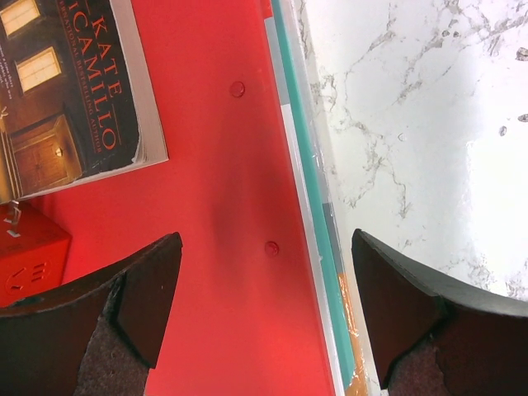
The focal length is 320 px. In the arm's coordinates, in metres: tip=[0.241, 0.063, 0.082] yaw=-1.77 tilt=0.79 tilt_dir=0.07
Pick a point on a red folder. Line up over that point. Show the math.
Red folder: at (222, 164)
Spot straight below the gripper: (278, 228)
Gap right in the picture ≈ -0.032 m
Gap up in the picture ≈ 0.034 m
Picture right, in the arm's axes = (cos(yaw), sin(yaw)) = (cos(-1.77), sin(-1.77)) = (-0.198, -0.980)
Picture up, in the arm's axes = (-sin(yaw), cos(yaw)) = (0.980, -0.198)
Move = gap right × picture right + gap up × picture up = -0.032 × (-0.198, -0.980) + 0.034 × (0.980, -0.198) = (0.040, 0.025) m
Goal = tip + move = (0.241, 0.063) + (0.040, 0.025) = (0.281, 0.088) m
Length of the move = √(0.040² + 0.025²) = 0.047 m
Lined up before the move (within 0.02 m)? 0.047 ≥ 0.02, so no
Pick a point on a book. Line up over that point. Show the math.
Book: at (66, 91)
Spot straight below the gripper: (278, 228)
Gap right in the picture ≈ -0.134 m
Gap up in the picture ≈ 0.080 m
Picture right, in the arm's axes = (cos(yaw), sin(yaw)) = (cos(-1.77), sin(-1.77)) = (-0.198, -0.980)
Picture up, in the arm's axes = (-sin(yaw), cos(yaw)) = (0.980, -0.198)
Move = gap right × picture right + gap up × picture up = -0.134 × (-0.198, -0.980) + 0.080 × (0.980, -0.198) = (0.105, 0.115) m
Goal = tip + move = (0.241, 0.063) + (0.105, 0.115) = (0.346, 0.178) m
Length of the move = √(0.105² + 0.115²) = 0.156 m
Lined up before the move (within 0.02 m)? 0.156 ≥ 0.02, so no
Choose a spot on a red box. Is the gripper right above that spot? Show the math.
Red box: at (29, 256)
Spot straight below the gripper: (278, 228)
Gap right in the picture ≈ -0.177 m
Gap up in the picture ≈ -0.028 m
Picture right, in the arm's axes = (cos(yaw), sin(yaw)) = (cos(-1.77), sin(-1.77)) = (-0.198, -0.980)
Picture up, in the arm's axes = (-sin(yaw), cos(yaw)) = (0.980, -0.198)
Move = gap right × picture right + gap up × picture up = -0.177 × (-0.198, -0.980) + (-0.028) × (0.980, -0.198) = (0.008, 0.179) m
Goal = tip + move = (0.241, 0.063) + (0.008, 0.179) = (0.249, 0.242) m
Length of the move = √(0.008² + 0.179²) = 0.179 m
Lined up (within 0.02 m)? 0.179 ≥ 0.02, so no
